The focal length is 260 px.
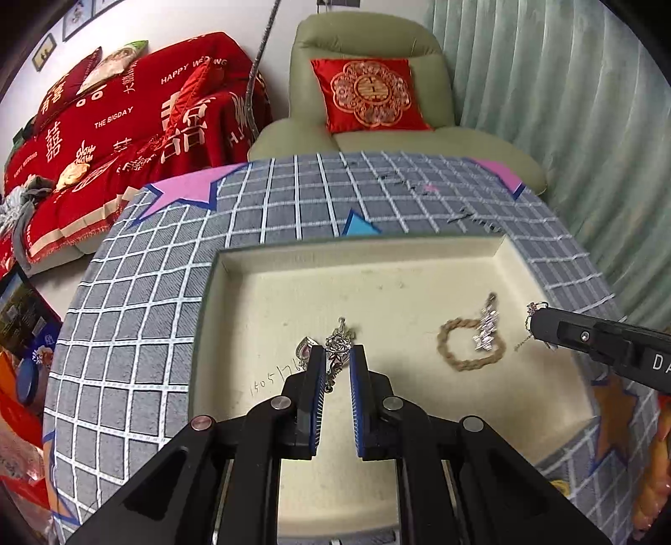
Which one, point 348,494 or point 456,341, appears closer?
point 348,494

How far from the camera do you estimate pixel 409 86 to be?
78.8cm

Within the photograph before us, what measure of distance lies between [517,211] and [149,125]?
1.571 m

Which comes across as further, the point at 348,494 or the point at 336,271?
the point at 336,271

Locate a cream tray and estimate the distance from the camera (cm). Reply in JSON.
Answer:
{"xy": [420, 260], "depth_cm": 24.2}

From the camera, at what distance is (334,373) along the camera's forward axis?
170mm

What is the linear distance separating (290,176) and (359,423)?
1.166 ft

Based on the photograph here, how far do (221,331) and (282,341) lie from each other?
0.050 m

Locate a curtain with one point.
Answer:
(566, 105)

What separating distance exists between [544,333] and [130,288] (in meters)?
0.364

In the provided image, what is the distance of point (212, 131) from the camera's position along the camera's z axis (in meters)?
0.610

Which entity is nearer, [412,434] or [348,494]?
[412,434]

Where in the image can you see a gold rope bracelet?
(468,350)

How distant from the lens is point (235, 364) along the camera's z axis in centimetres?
17.4

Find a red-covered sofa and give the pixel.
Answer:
[105,126]

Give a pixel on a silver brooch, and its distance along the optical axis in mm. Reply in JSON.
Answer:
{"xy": [487, 327], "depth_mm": 184}

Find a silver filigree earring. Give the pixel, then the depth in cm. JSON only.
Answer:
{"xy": [338, 346], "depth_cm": 18.2}

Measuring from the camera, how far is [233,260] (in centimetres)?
21.2

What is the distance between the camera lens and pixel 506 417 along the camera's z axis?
147mm

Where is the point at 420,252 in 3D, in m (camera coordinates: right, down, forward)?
(0.078, -0.033, 0.236)

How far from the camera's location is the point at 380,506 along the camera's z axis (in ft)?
0.379

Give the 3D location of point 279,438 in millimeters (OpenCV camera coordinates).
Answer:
(-18, 46, 68)

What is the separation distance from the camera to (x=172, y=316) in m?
0.199
